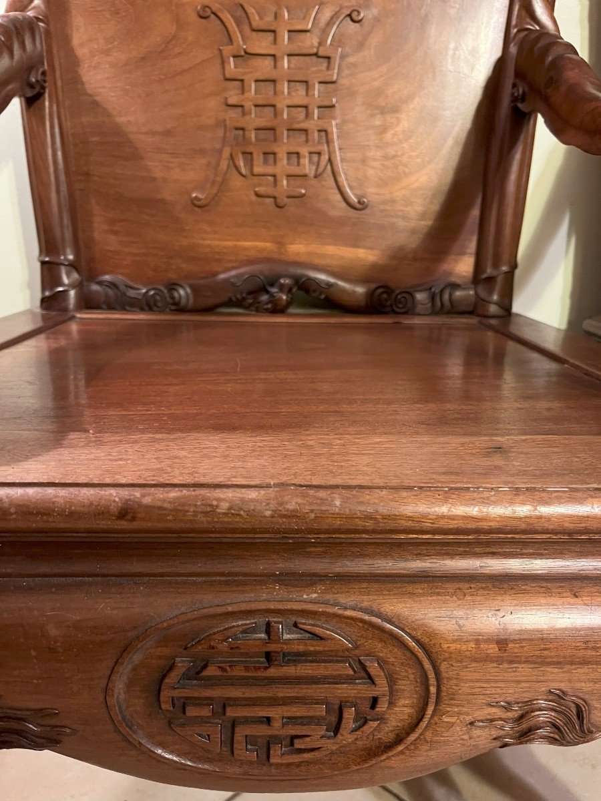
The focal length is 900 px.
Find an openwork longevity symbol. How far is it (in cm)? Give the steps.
Position in the image: (273, 692)
Endpoints: (159, 693), (388, 689)
Size in the image = √((388 - 159)² + (693 - 689)²) = 229 px
True size ≈ 9.8 cm
Distance = focal length × true size / size in the image = 900 × 9.8 / 229 = 38.5 cm
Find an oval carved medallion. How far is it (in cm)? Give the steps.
Position in the image: (272, 689)
Endpoints: (109, 691), (433, 689)
Size in the image = √((433 - 109)² + (691 - 689)²) = 324 px
True size ≈ 13.9 cm
Distance = focal length × true size / size in the image = 900 × 13.9 / 324 = 38.6 cm
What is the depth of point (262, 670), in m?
0.383
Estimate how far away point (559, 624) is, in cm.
37.9
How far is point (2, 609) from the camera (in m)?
0.376
